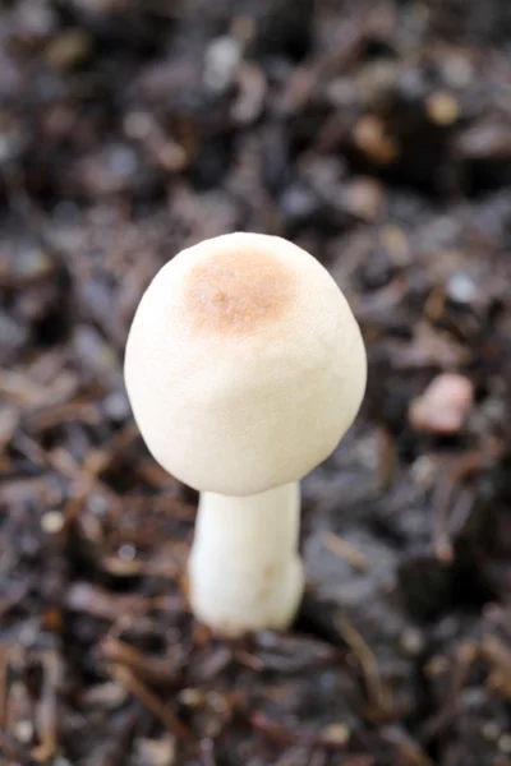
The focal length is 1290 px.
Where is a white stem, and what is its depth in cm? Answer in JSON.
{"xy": [247, 561], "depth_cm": 15.3}
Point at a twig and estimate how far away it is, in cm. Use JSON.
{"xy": [366, 664], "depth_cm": 16.3}
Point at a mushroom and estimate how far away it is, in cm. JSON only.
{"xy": [244, 409], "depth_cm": 12.6}
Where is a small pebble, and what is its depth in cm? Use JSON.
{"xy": [442, 405], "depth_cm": 17.9}
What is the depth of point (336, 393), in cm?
13.0
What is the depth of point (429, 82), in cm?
21.2
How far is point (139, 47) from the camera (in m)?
0.221
